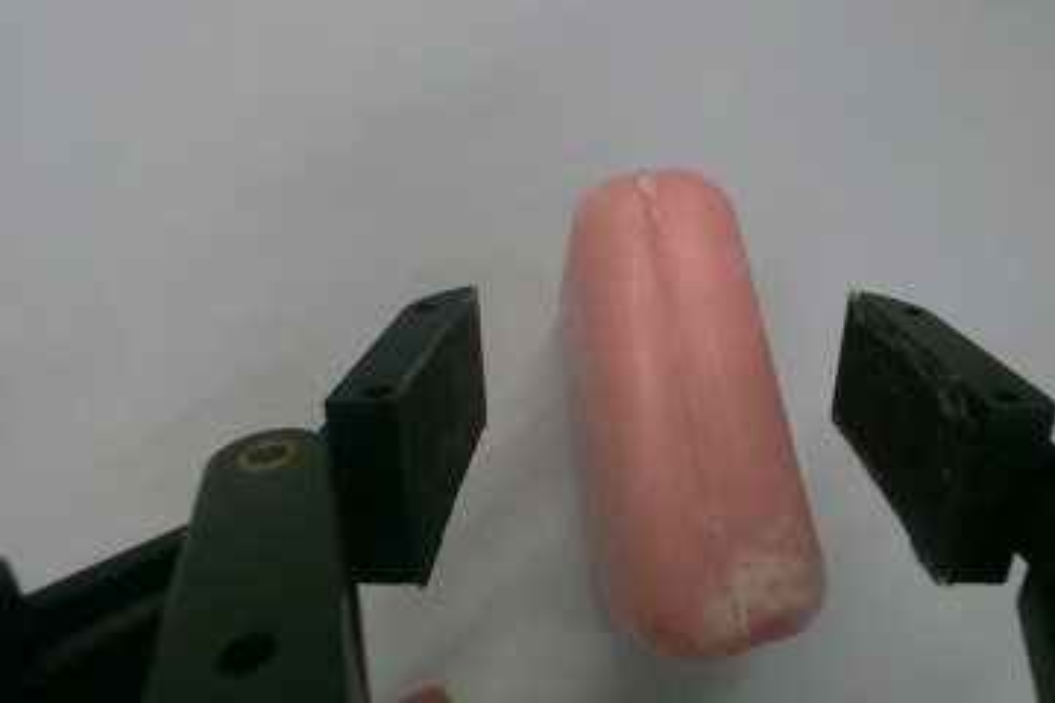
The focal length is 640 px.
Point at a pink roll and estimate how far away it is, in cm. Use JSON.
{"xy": [710, 563], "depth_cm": 8.8}
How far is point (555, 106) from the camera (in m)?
0.175
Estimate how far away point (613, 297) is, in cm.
10.3
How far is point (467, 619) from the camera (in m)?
0.130
